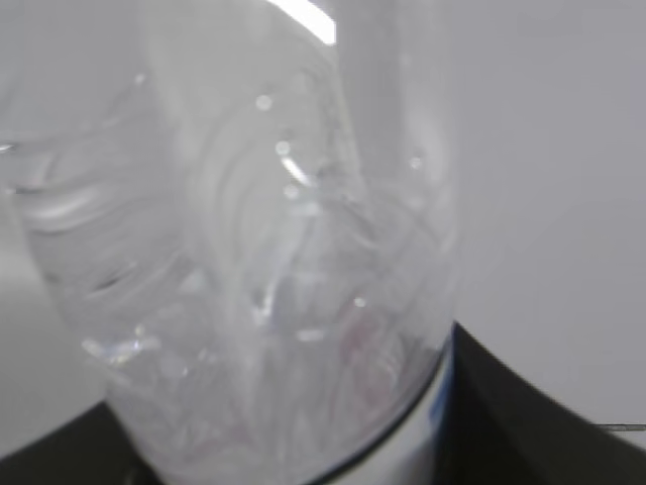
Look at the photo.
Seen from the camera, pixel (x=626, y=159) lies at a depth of 0.334m.
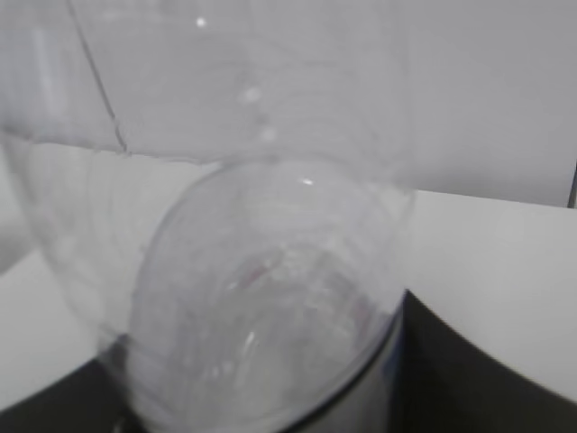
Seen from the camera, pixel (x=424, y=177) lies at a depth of 0.344m.
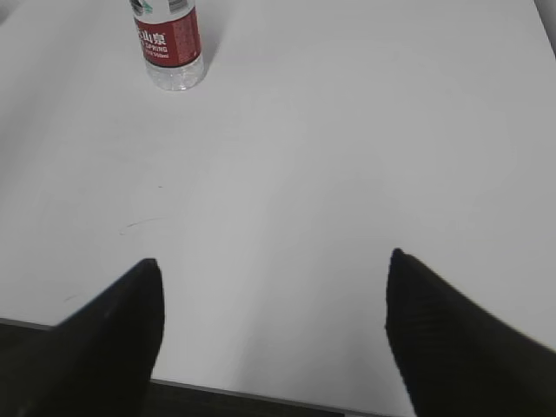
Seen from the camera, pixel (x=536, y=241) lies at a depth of 0.388m.
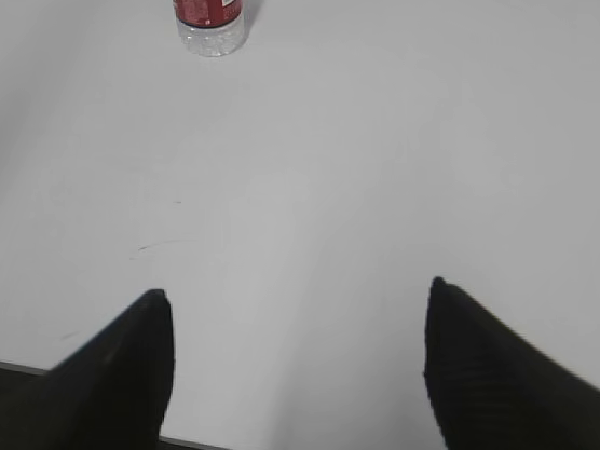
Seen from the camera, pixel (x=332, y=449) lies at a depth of 0.316m.
